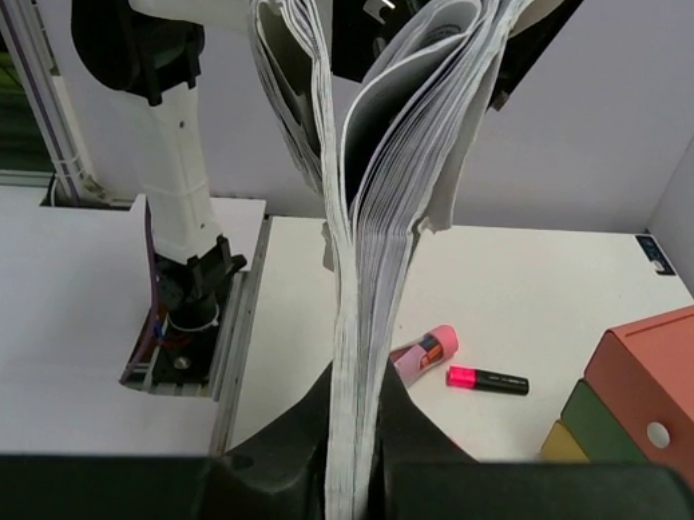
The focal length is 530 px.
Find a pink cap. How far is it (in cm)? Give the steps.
Position in the image: (444, 333)
Edges: (439, 325), (453, 354)
Apparent size = sqrt((453 - 439)^2 + (354 - 325)^2) = 32 px
Actual size: about 4.3 cm
Distance from the camera = focal length * actual size / apparent size = 530 * 4.3 / 32 = 71.2 cm
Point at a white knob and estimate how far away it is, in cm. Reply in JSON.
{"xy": [658, 433], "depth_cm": 43.5}
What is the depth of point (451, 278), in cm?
83.9
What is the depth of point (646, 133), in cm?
88.2
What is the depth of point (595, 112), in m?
0.85
